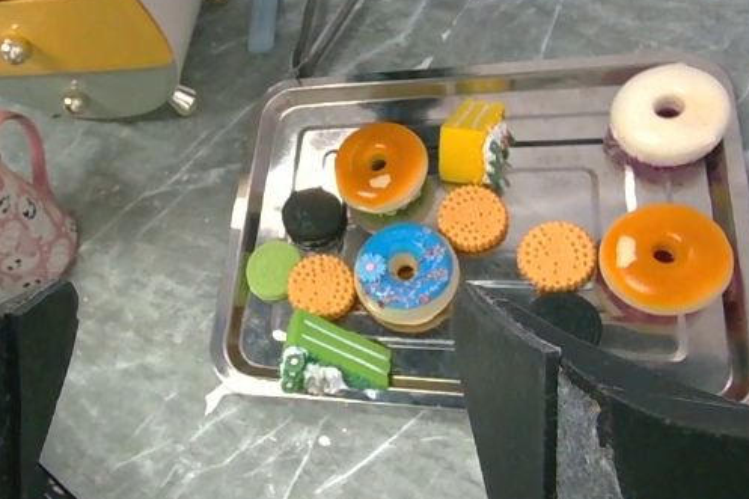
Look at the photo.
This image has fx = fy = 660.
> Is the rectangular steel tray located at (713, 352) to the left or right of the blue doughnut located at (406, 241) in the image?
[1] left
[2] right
2
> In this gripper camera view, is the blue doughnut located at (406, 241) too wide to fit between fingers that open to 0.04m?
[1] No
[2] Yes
2
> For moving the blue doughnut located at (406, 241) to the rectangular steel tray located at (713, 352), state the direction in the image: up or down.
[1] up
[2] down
2
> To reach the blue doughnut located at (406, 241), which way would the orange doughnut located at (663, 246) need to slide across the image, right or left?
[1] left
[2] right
1
